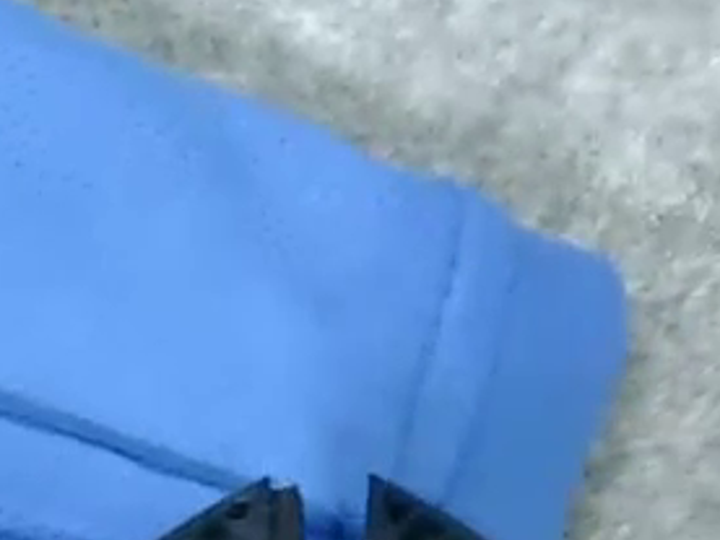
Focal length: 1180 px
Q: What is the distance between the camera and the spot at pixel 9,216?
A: 0.124 m
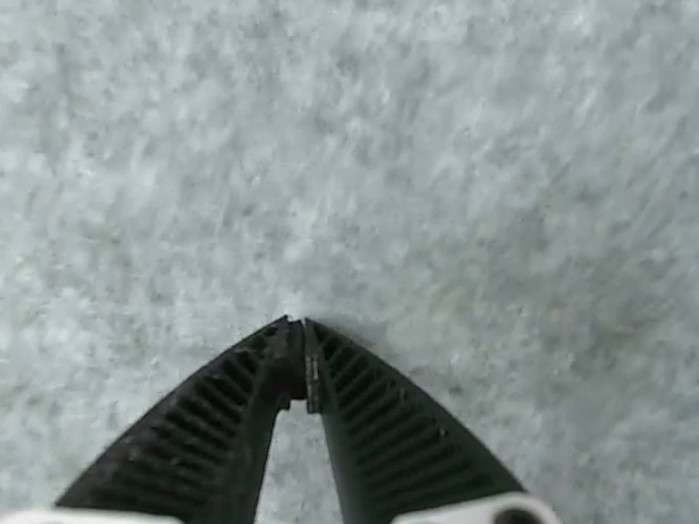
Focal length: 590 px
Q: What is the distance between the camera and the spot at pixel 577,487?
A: 0.141 m
